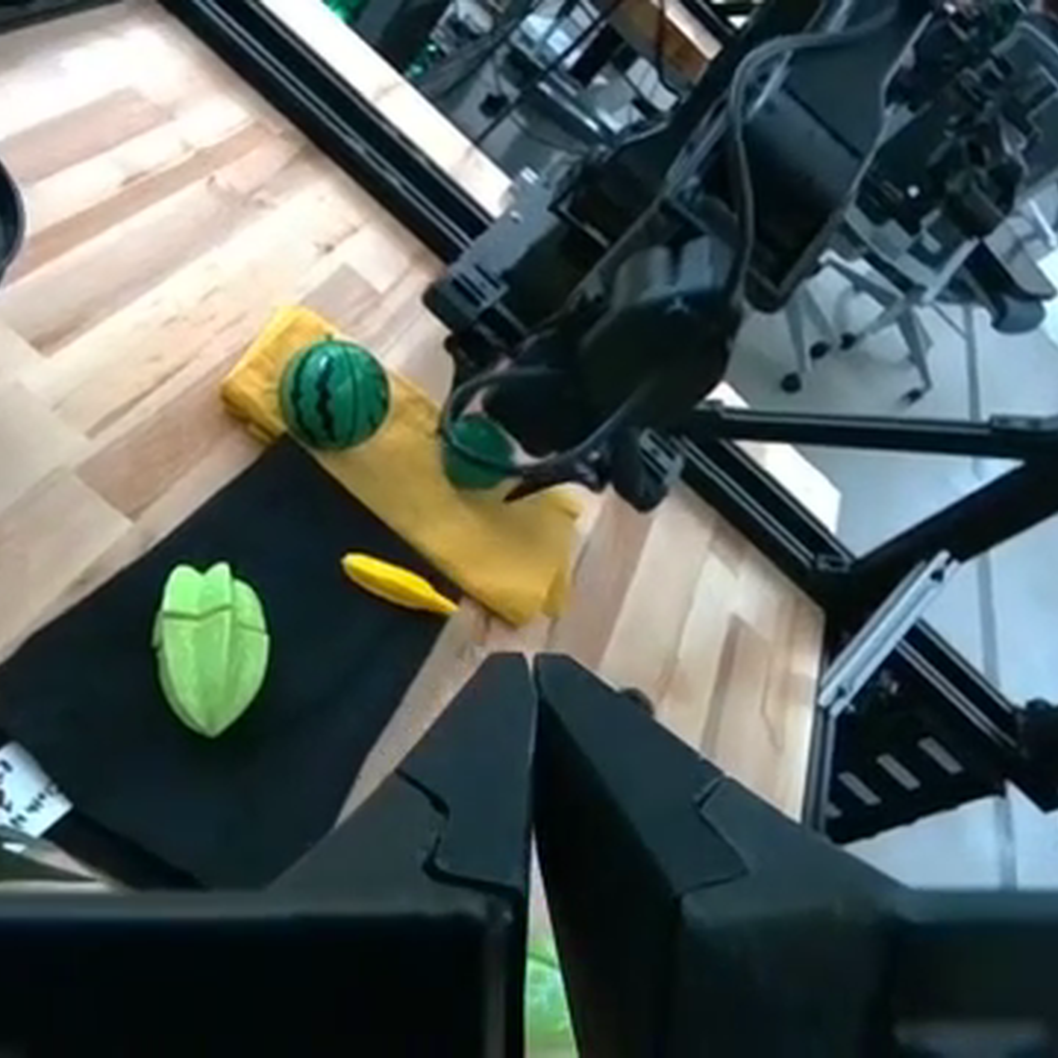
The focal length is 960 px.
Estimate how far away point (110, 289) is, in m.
0.535
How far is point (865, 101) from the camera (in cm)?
42.9
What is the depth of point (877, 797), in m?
0.884
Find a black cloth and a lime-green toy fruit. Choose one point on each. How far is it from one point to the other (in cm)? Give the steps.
Black cloth: at (201, 809), depth ≈ 39.8 cm
Lime-green toy fruit: at (207, 630), depth ≈ 41.5 cm
Gap in the image plane ≈ 7.3 cm
Depth gap = 41.5 - 39.8 = 1.7 cm
Distance = sqrt(gap in the image plane^2 + depth gap^2) = sqrt(7.3^2 + 1.7^2) = 7.5 cm
